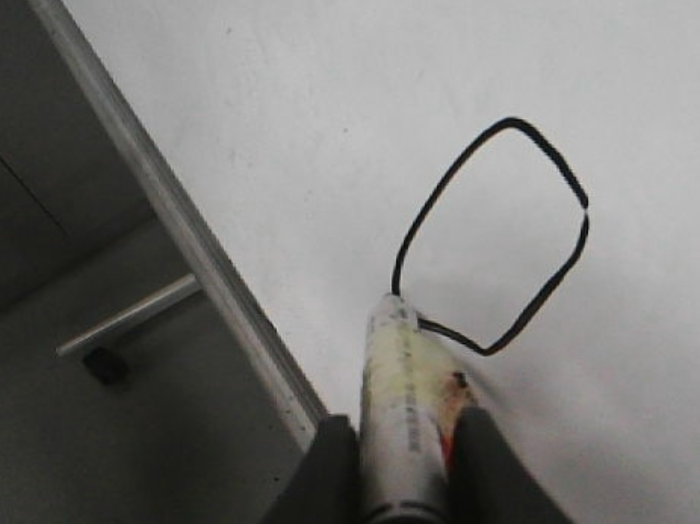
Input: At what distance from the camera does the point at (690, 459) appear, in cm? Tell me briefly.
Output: The point at (690, 459) sits 16.2 centimetres from the camera.
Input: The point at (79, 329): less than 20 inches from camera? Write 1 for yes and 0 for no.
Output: 0
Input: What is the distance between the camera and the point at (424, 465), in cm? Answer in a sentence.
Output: The point at (424, 465) appears at a camera distance of 10.4 centimetres.
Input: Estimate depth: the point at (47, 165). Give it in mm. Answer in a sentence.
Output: Measured from the camera, the point at (47, 165) is 1115 millimetres away.
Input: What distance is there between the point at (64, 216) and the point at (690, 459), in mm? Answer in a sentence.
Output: In the real scene, the point at (64, 216) and the point at (690, 459) are separated by 1188 millimetres, point to point.
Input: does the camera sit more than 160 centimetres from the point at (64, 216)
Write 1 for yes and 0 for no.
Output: 0
